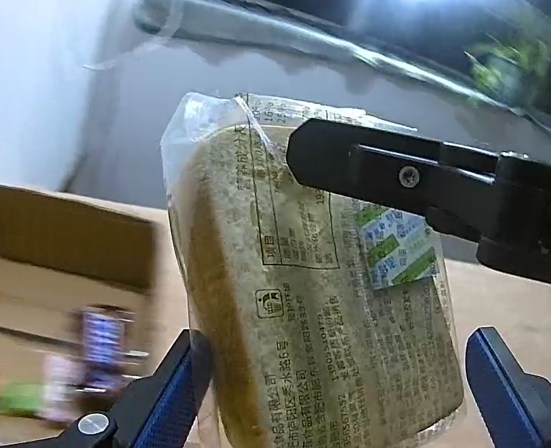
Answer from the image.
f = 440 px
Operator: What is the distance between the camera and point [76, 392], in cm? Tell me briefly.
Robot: Roughly 22.7 centimetres.
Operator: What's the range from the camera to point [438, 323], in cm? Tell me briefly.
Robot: Close to 12.6 centimetres.
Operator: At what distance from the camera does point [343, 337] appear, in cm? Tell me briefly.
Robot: Approximately 11.2 centimetres.
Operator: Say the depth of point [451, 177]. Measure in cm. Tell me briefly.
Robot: About 8.7 centimetres.
